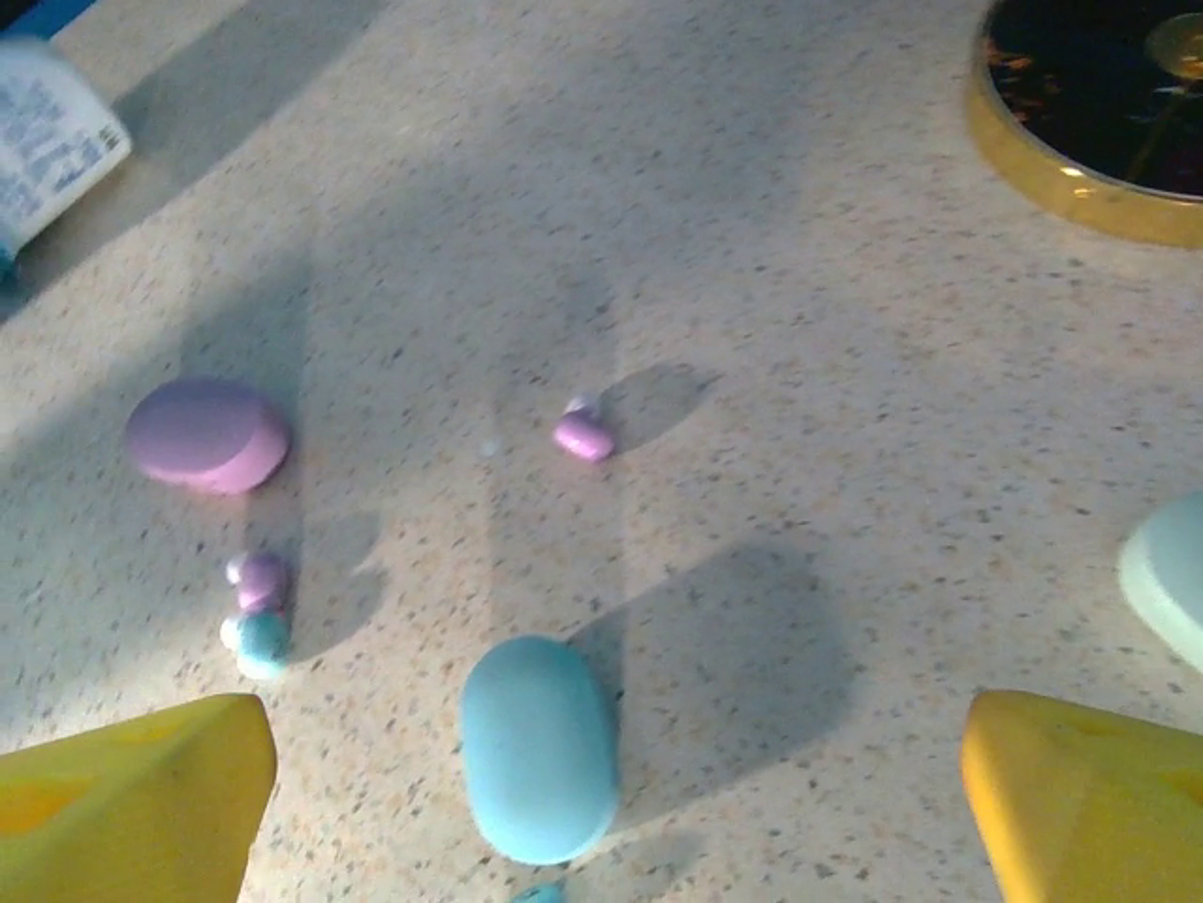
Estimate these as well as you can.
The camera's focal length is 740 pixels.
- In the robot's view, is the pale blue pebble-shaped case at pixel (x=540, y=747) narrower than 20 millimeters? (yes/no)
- no
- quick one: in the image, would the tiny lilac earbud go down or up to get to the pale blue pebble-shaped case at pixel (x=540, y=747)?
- down
